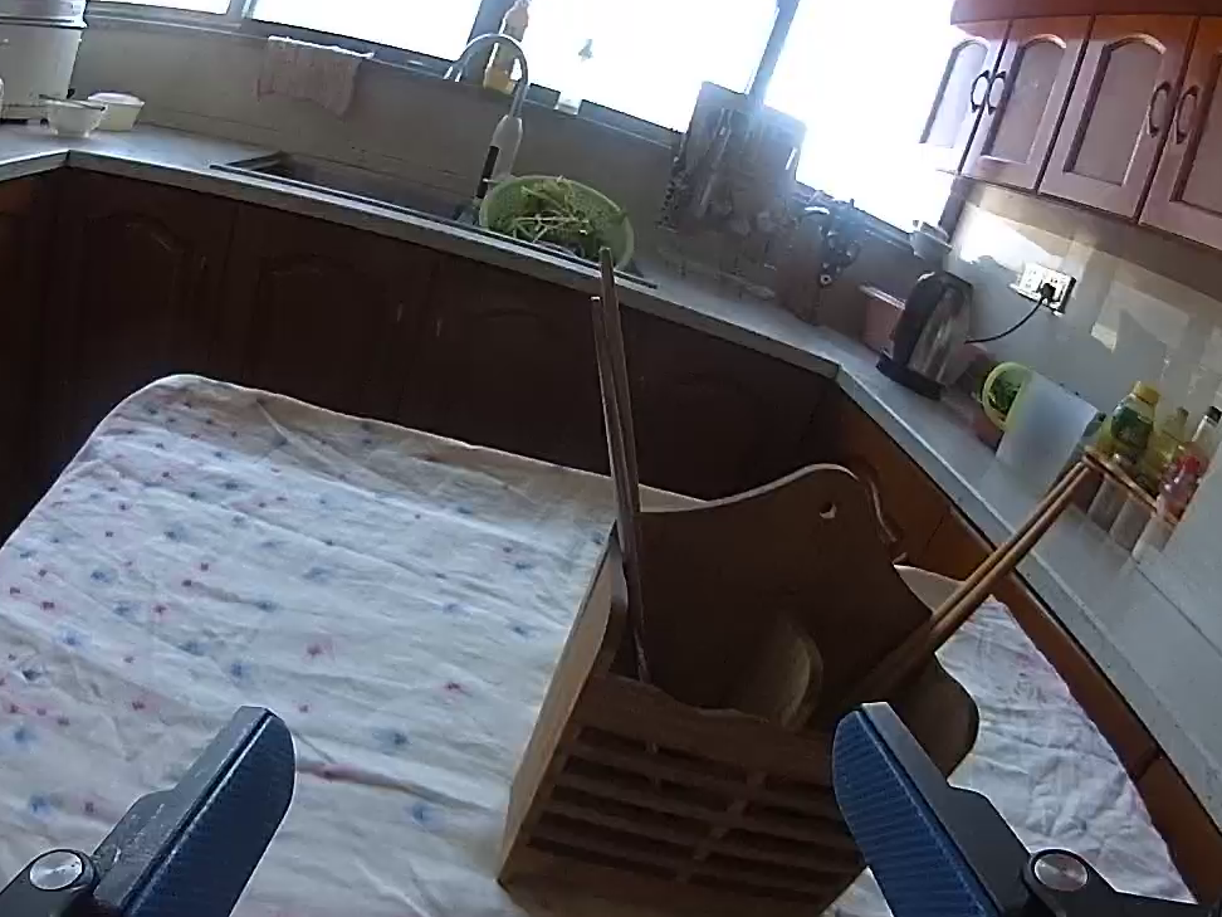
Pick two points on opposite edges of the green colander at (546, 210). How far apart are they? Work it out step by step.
Physical size ≈ 29.7 cm
Opposite edges: (486, 193), (633, 235)
Apparent size = √((633 − 486)² + (235 − 193)²) = 153 px
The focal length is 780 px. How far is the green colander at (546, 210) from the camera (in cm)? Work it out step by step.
Distance = focal length × physical size / apparent size = 780 × 29.7 / 153 = 151.4 cm
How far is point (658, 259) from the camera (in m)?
1.590
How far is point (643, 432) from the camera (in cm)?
134.6
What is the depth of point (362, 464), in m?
0.529
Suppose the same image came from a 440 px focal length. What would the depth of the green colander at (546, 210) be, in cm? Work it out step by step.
Distance = focal length × physical size / apparent size = 440 × 29.7 / 153 = 85.4 cm
